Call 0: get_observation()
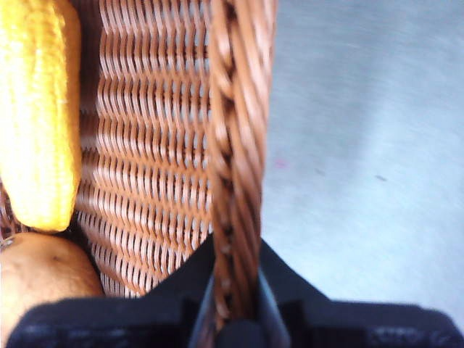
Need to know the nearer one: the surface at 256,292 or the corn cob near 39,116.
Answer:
The surface at 256,292.
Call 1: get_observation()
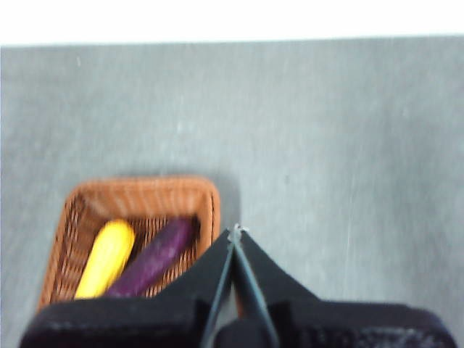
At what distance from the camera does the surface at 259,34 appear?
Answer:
0.57 m.
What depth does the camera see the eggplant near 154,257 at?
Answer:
0.37 m.
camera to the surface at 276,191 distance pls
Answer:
0.46 m.
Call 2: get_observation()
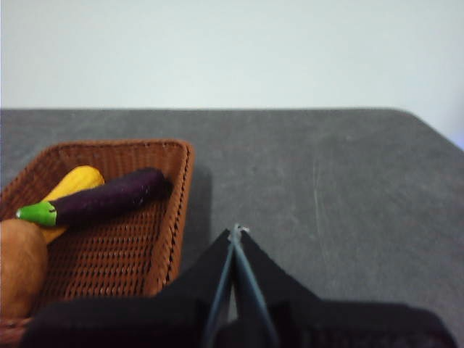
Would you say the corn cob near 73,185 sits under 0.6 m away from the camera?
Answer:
Yes.
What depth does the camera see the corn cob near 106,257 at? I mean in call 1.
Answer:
0.37 m.
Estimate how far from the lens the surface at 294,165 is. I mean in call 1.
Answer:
0.48 m.
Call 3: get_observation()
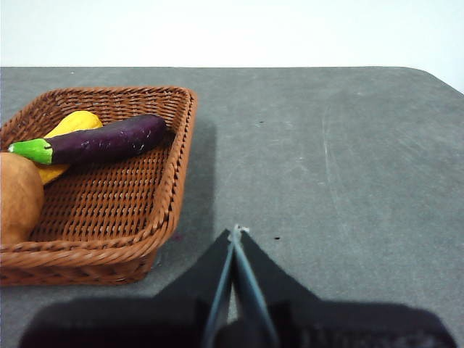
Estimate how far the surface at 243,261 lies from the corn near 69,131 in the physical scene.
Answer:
0.29 m.
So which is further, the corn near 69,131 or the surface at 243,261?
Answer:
The corn near 69,131.
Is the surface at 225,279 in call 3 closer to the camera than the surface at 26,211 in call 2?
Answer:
Yes.
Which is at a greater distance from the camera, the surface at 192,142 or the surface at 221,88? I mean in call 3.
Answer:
The surface at 221,88.
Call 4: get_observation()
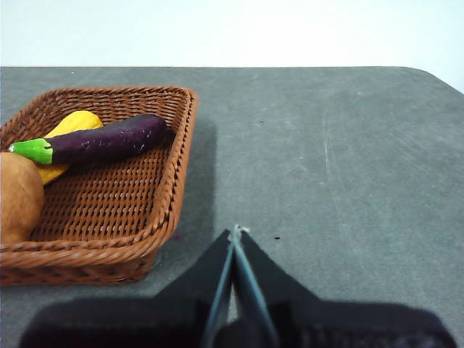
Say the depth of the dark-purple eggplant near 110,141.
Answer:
0.33 m.
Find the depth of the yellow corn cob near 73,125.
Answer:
0.34 m.
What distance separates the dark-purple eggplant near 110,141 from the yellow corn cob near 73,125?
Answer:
0.05 m.
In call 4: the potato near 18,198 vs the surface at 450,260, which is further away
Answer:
The surface at 450,260.
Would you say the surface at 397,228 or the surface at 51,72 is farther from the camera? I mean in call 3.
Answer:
The surface at 51,72.
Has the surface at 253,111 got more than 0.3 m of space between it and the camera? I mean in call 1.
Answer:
Yes.
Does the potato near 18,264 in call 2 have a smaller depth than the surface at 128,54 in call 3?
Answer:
Yes.
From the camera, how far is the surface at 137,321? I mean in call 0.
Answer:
0.05 m.
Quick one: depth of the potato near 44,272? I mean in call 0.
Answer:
0.19 m.
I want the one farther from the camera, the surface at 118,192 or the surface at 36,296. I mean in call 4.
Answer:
The surface at 118,192.
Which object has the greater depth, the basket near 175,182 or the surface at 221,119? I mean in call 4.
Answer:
The surface at 221,119.
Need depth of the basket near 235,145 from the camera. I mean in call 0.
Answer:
0.09 m.
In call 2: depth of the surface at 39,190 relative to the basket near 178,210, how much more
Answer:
0.07 m.
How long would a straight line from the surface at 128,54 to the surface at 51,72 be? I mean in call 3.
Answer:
0.15 m.
